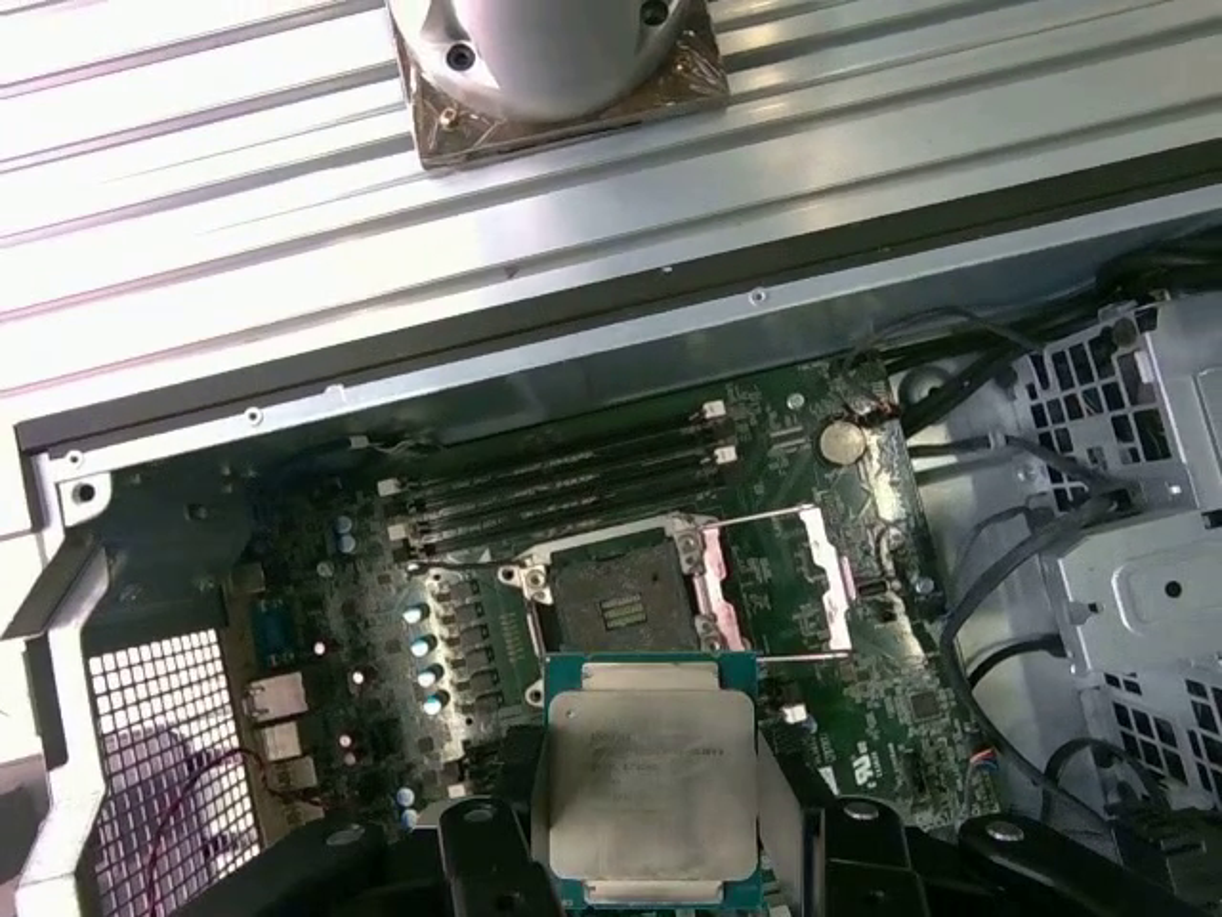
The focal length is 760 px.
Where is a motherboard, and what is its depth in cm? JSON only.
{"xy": [739, 514], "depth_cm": 34.4}
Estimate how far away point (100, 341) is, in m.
0.38
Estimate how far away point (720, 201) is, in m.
0.38
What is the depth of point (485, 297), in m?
0.38
